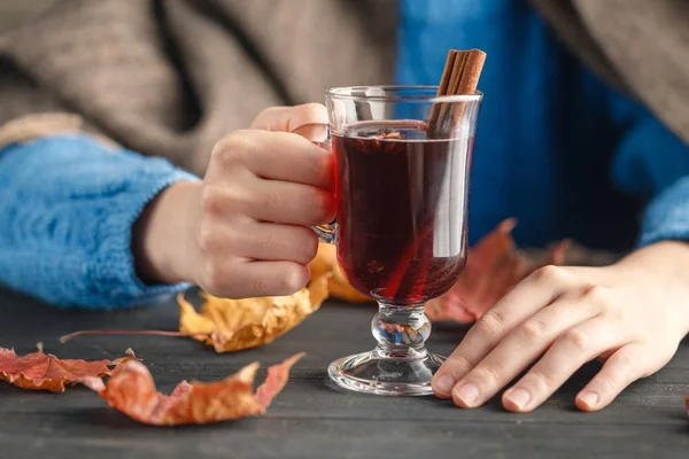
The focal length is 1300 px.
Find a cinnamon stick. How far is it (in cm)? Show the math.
Position in the image: (455, 86)
Edges: (433, 135), (473, 49)
Size in the image = √((473 − 433)² + (135 − 49)²) = 95 px
Physical size ≈ 4.5 cm
Depth = focal length × physical size ÷ size in the image = 1300 × 4.5 ÷ 95 = 61.6 cm
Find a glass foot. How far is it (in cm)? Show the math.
Position in the image: (386, 373)
Edges: (327, 373), (433, 373)
Size in the image = 433 − 327 = 106 px
Physical size ≈ 5.2 cm
Depth = focal length × physical size ÷ size in the image = 1300 × 5.2 ÷ 106 = 63.8 cm
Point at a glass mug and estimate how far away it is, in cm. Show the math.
Position in the image: (400, 219)
Edges: (391, 394), (404, 86)
Size in the image = √((404 − 391)² + (394 − 86)²) = 308 px
Physical size ≈ 14.7 cm
Depth = focal length × physical size ÷ size in the image = 1300 × 14.7 ÷ 308 = 62.0 cm
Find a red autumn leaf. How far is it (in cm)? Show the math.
Position in the image: (192, 395)
Edges: (79, 381), (284, 386)
Size in the image = √((284 − 79)² + (386 − 381)²) = 205 px
Physical size ≈ 9.1 cm
Depth = focal length × physical size ÷ size in the image = 1300 × 9.1 ÷ 205 = 57.7 cm
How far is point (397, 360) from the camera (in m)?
0.656
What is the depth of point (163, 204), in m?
0.779
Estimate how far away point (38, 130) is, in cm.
93.5
